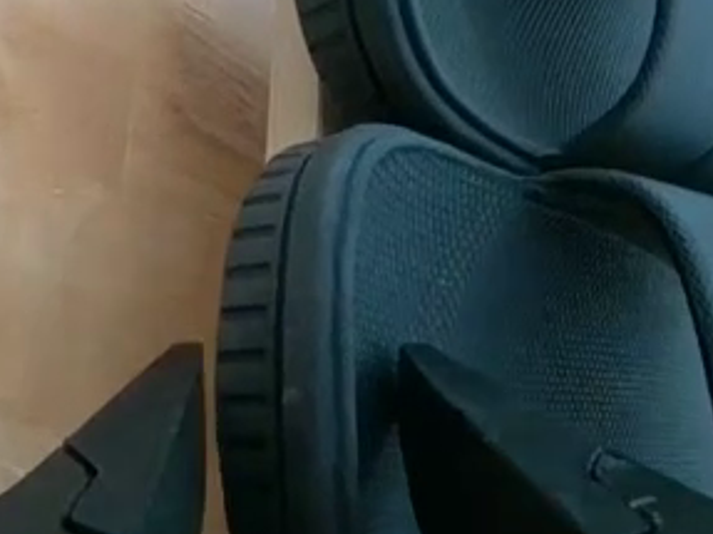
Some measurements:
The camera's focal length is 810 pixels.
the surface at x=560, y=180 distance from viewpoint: 12.8cm.
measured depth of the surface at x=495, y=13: 13.4cm.
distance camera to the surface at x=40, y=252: 13.9cm.
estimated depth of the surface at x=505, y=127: 12.8cm.
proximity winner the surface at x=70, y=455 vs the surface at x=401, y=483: The surface at x=70, y=455.
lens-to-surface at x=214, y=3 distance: 18.7cm.
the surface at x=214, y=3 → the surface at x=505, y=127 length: 9.1cm.
